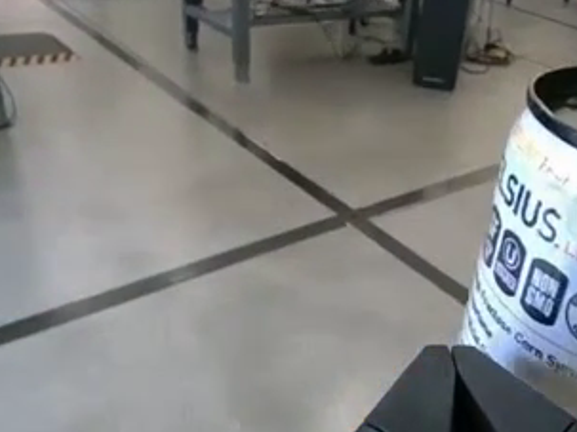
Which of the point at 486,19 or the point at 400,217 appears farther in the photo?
the point at 486,19

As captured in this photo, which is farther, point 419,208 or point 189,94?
point 189,94

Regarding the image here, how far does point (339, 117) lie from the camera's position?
3.017m

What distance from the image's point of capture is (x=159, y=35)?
3962mm

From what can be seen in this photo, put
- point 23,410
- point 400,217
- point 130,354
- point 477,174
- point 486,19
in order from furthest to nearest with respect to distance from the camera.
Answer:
point 486,19, point 477,174, point 400,217, point 130,354, point 23,410

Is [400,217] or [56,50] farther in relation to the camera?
[56,50]

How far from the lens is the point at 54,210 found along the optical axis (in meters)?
2.173

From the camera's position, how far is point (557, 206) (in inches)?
3.60

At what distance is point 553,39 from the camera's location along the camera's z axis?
14.545ft

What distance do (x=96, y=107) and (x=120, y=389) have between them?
179.0 cm

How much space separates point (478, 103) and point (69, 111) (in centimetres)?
199.5

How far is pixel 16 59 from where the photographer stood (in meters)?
3.447

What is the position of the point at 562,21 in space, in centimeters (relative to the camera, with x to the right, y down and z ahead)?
(223.7, -160.3, 488.1)

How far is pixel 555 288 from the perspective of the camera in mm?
94

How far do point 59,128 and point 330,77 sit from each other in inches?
56.97

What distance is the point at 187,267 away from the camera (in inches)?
74.91

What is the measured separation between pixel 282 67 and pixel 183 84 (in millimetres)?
601

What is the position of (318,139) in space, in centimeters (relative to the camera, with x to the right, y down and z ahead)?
(14.2, -33.1, 276.0)

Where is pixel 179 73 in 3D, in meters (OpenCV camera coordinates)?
(-0.543, -0.735, 3.417)

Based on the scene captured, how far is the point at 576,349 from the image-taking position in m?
0.093

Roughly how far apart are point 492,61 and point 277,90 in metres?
1.532

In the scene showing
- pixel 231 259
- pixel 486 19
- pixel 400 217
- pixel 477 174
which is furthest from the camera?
pixel 486 19

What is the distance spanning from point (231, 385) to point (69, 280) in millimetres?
627
